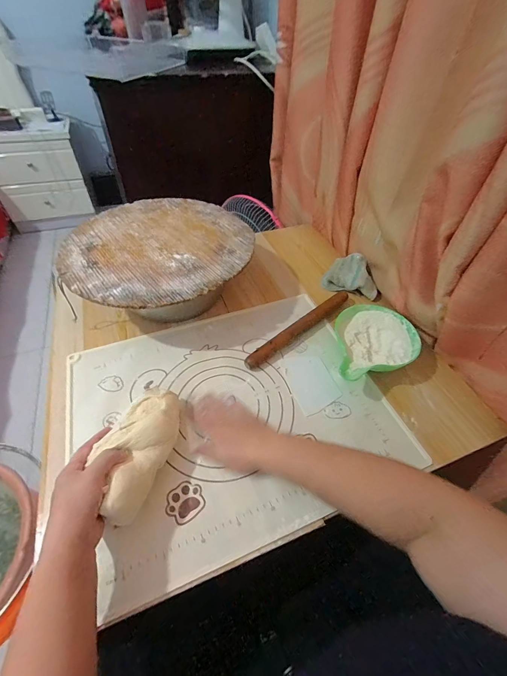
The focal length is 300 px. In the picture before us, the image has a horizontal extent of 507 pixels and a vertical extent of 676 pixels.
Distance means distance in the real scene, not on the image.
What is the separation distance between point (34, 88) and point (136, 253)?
1.80 m

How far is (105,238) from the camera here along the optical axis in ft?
1.91

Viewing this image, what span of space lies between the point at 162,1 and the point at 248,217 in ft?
2.98

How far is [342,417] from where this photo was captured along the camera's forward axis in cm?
48.4

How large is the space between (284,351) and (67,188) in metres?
1.74

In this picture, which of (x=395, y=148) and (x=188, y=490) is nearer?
(x=188, y=490)

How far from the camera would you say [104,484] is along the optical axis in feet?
1.09

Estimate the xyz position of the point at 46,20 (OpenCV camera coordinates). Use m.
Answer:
(-1.000, -1.539, 1.429)

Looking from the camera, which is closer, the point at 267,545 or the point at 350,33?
the point at 267,545

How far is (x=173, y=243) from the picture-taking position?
0.58 m

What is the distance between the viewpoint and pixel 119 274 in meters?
0.51

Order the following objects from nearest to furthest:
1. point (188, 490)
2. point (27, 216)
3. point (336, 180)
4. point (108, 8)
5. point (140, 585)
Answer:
point (140, 585) < point (188, 490) < point (336, 180) < point (108, 8) < point (27, 216)

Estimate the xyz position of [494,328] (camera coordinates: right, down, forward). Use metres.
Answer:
(0.375, -0.016, 0.461)

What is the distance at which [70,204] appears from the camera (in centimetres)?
169.8

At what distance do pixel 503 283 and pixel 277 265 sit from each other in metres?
0.46

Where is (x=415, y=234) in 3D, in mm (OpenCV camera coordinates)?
(283, -181, 515)

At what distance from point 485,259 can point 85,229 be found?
0.70m

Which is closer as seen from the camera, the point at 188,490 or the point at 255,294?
the point at 188,490

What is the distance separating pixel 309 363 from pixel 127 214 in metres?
0.51

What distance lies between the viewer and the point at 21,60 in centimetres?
148.1

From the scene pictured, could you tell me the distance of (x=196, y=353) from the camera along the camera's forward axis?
0.56 m

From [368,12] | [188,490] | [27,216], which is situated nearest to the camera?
[188,490]

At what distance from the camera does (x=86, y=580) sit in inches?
11.26
